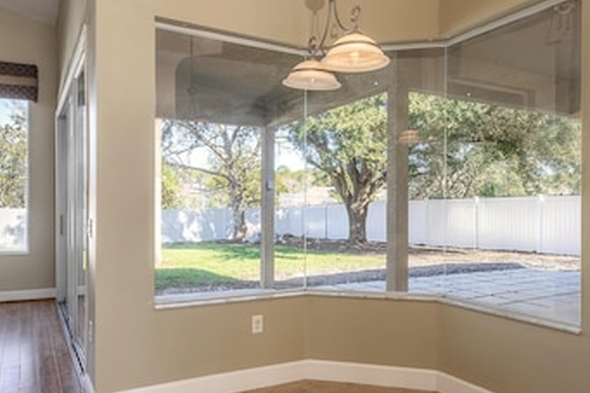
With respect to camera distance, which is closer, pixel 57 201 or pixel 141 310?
pixel 141 310

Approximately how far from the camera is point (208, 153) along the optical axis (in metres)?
3.66

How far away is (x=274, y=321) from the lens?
3.61 meters

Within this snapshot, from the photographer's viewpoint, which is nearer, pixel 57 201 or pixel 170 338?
pixel 170 338

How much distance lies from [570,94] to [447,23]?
3.59 feet

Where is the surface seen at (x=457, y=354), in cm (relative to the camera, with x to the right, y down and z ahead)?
(109, 105, 321)

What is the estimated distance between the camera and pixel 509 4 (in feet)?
9.51

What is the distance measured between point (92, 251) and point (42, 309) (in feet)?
12.2

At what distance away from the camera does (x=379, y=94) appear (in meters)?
3.69

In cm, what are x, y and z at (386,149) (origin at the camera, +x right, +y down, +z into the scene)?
(70, -35, 367)

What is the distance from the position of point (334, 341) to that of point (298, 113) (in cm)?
175

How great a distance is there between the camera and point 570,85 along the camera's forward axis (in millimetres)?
2624

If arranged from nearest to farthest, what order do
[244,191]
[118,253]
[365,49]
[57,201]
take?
[365,49] < [118,253] < [244,191] < [57,201]

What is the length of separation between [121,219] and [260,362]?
1.37m

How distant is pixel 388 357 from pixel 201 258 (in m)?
1.50

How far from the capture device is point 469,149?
330 centimetres

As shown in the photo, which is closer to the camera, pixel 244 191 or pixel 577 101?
pixel 577 101

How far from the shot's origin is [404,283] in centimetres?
356

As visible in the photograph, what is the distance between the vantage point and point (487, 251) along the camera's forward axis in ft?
10.4

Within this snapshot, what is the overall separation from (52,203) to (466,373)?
5861 millimetres

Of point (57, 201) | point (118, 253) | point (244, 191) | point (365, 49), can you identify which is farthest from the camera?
point (57, 201)

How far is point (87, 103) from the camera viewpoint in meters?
3.54

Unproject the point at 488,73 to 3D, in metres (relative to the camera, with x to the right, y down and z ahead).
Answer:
(1.28, -0.80, 3.17)
